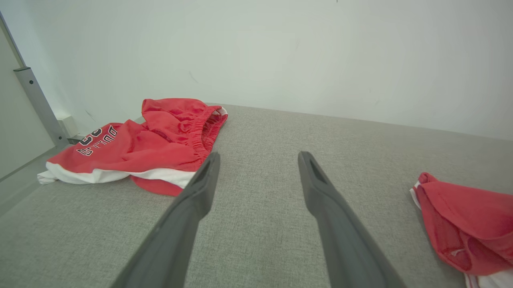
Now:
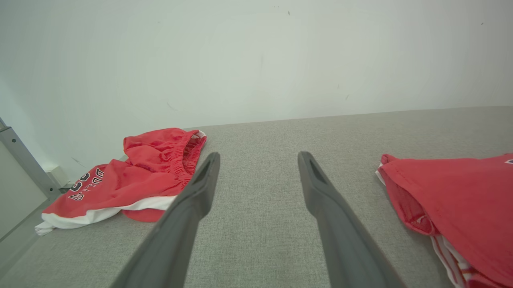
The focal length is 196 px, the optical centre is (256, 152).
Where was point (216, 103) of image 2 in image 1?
[240, 82]
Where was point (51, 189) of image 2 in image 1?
[60, 137]
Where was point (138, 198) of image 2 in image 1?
[151, 167]
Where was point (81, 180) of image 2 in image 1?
[93, 135]
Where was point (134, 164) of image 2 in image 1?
[150, 129]
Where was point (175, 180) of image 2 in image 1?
[193, 155]
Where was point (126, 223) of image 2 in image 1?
[133, 190]
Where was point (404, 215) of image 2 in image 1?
[438, 243]
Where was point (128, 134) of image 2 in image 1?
[147, 95]
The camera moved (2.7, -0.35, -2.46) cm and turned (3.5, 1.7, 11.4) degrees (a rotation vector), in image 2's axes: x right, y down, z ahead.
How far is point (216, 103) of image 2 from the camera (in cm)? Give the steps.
In image 1: (240, 82)
Lens distortion: small
Corrected for the turn = (240, 82) rotated by (-3.5, -1.7, -11.4) degrees = (222, 100)
Disparity in x = 222 − 216 = 6 px, too small to triangulate
Depth ≈ 64.6 cm
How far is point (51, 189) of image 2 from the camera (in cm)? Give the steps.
In image 1: (60, 137)
Lens distortion: too large to triangulate
Depth ≈ 72.2 cm
